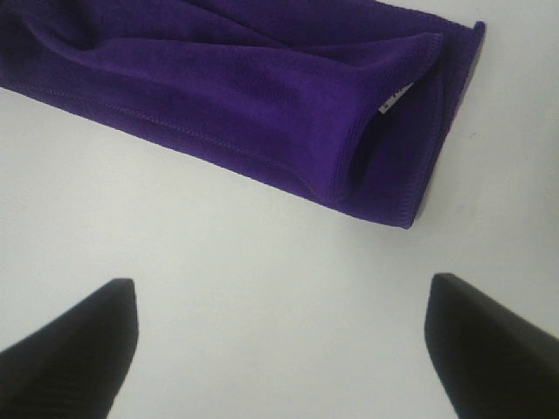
Prompt: Using depth, how far is the deep purple velvety towel at <219, 97> from the small white tag at <397, 97> (centimeters)? Return JSON.
Response: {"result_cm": 9.1}

Prompt: How much distance separates the camera from the small white tag at <397, 97> (centimeters)? Return JSON.
Response: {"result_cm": 21.0}

Prompt: How far is the deep purple velvety towel at <219, 97> from where the picture was taken (centimeters)? Return JSON.
Response: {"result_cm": 23.1}

Prompt: point <132, 50> or point <436, 270> nearer to camera
Return JSON.
Response: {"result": "point <436, 270>"}

Prompt: What's the distance from my viewpoint to point <476, 60> (centimeters)? Return JSON.
Response: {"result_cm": 19.7}

Prompt: From the camera, how far is point <415, 382> (centimeters)? Return JSON.
Response: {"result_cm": 22.1}

